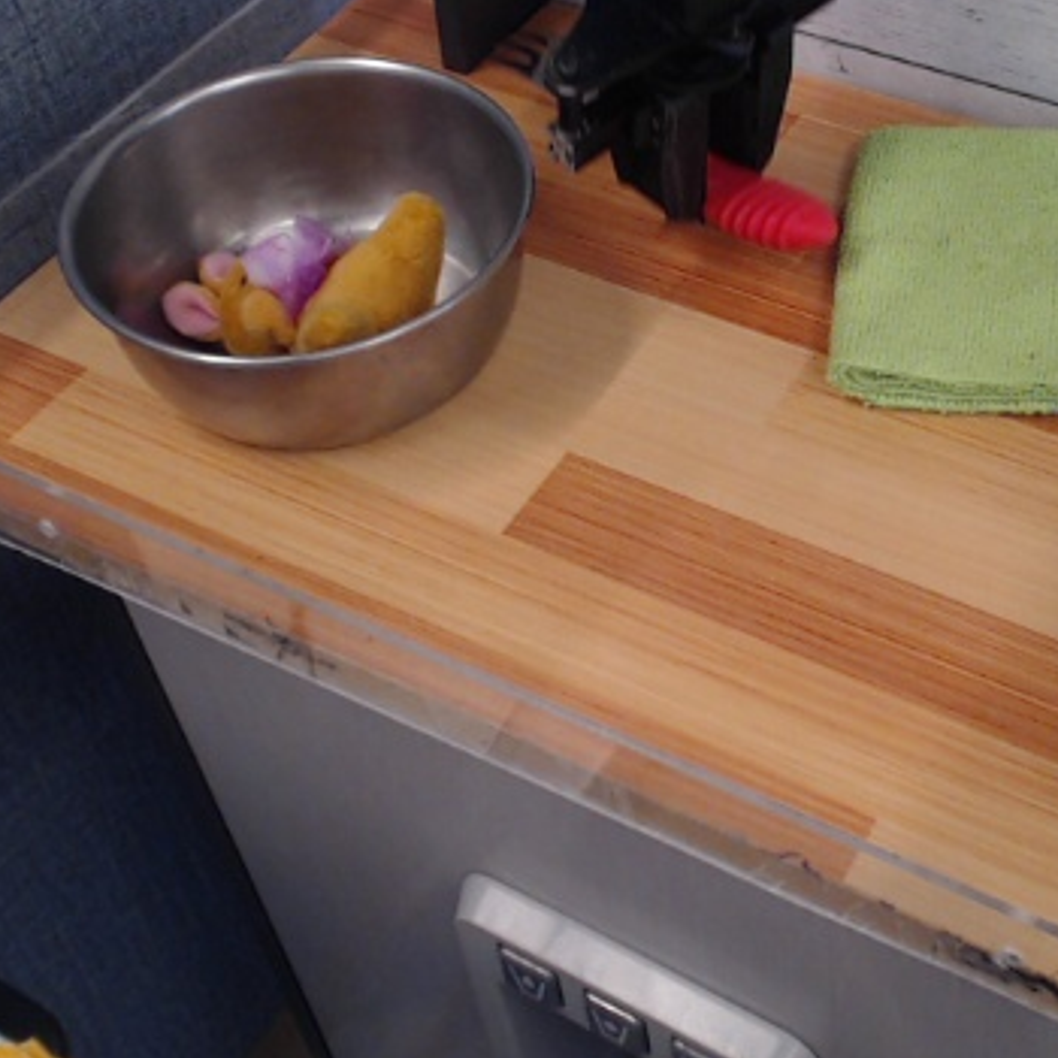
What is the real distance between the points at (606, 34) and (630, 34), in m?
0.006
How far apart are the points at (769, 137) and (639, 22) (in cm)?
6.7
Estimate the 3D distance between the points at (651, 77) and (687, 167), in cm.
3.2
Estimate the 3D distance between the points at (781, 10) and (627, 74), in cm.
5.0
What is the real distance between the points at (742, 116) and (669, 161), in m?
0.039
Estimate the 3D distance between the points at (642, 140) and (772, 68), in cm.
4.3
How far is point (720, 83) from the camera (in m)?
0.510
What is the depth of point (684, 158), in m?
0.486
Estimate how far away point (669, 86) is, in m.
0.469
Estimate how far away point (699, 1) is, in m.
0.455
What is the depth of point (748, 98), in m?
0.505
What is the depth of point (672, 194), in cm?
49.4
